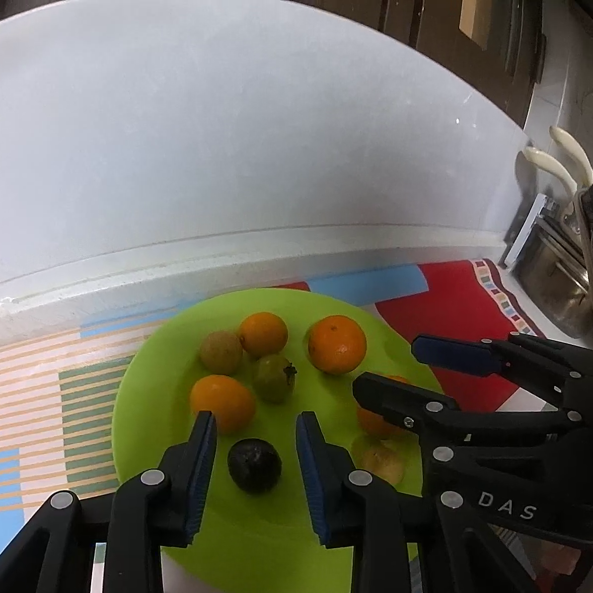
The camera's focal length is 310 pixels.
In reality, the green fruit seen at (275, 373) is 0.025 m wide.
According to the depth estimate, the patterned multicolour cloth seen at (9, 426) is 0.156 m from the camera.
